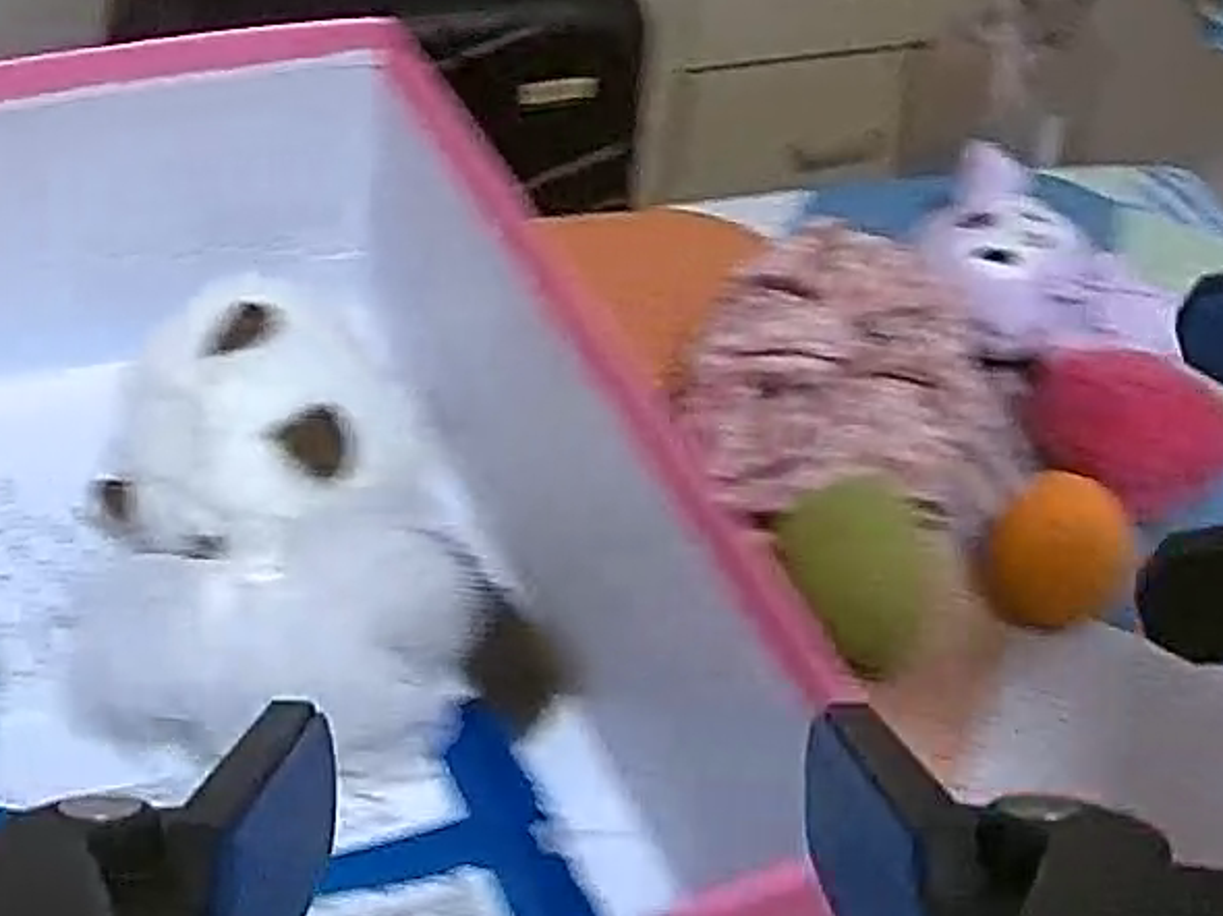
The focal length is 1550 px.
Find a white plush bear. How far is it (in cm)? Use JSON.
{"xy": [247, 421], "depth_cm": 37.1}
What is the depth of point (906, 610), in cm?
39.9
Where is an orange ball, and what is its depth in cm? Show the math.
Location: (1056, 548)
Opposite edges: (1060, 473), (1060, 633)
Size in pixels = 633 − 473 = 160 px
True size ≈ 4.5 cm
Distance from the camera = focal length × true size ÷ size in pixels = 1550 × 4.5 ÷ 160 = 43.6 cm
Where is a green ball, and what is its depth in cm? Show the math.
Location: (848, 568)
Opposite edges: (824, 485), (930, 651)
Size in pixels = √((930 − 824)² + (651 − 485)²) = 197 px
True size ≈ 5.4 cm
Distance from the camera = focal length × true size ÷ size in pixels = 1550 × 5.4 ÷ 197 = 42.5 cm
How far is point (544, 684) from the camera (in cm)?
37.9
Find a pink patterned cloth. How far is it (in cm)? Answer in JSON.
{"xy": [848, 369], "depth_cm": 45.1}
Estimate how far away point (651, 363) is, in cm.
50.4
